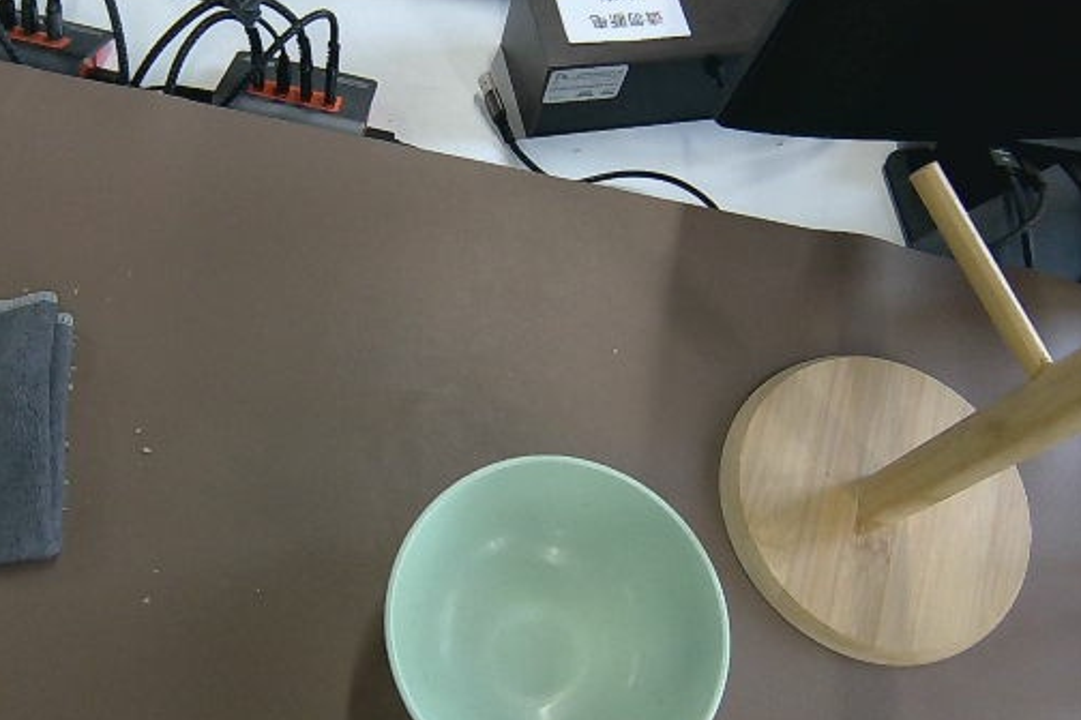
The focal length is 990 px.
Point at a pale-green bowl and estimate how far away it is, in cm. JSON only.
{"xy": [556, 622], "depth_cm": 42.5}
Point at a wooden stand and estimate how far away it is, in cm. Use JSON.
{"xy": [876, 508], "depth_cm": 45.0}
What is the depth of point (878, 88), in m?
0.492
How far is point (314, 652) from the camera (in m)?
0.420
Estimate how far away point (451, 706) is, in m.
0.391
